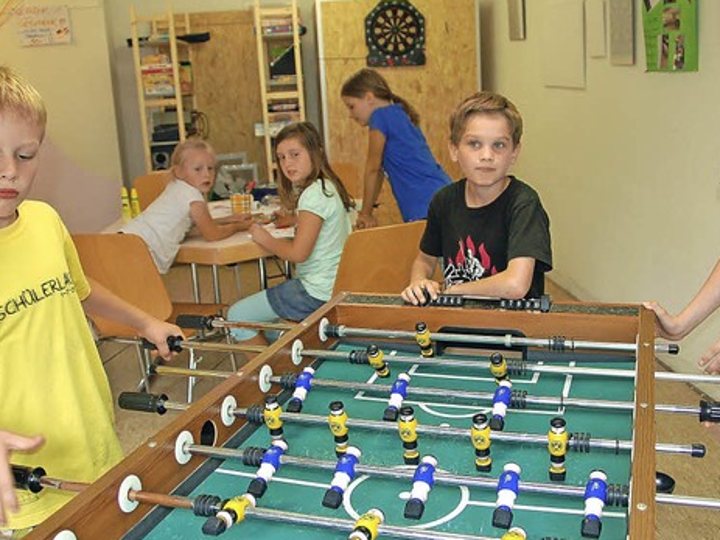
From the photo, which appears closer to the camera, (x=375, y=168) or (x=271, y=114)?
(x=375, y=168)

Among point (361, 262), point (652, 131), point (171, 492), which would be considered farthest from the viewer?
point (652, 131)

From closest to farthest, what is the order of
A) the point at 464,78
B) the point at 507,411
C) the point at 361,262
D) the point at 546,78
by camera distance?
the point at 507,411, the point at 361,262, the point at 546,78, the point at 464,78

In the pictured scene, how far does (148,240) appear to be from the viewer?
3.49 metres

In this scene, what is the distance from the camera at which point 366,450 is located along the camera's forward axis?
4.67ft

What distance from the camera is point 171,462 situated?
1.31 m

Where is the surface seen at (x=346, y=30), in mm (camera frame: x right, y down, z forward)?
(-109, -1908, 6603)

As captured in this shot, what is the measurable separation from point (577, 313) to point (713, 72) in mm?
1774

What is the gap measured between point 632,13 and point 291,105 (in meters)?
3.62

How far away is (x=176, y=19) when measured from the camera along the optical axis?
6.99m

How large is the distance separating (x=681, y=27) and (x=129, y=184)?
17.8ft

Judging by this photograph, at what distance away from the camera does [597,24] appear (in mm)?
4233

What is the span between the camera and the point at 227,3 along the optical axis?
7.26 metres

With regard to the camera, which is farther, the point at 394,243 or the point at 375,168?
the point at 375,168

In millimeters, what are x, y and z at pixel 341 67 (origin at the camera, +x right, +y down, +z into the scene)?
(-148, -1626, 6667)

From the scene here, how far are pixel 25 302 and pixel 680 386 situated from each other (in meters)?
2.73

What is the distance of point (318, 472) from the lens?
1.37m

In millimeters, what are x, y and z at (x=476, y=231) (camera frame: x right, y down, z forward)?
(317, -106, 2233)

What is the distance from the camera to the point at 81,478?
1670mm

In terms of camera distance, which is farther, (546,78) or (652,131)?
(546,78)

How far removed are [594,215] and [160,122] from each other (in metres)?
3.97

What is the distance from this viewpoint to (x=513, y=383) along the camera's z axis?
65.9 inches

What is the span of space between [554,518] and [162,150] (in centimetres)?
630
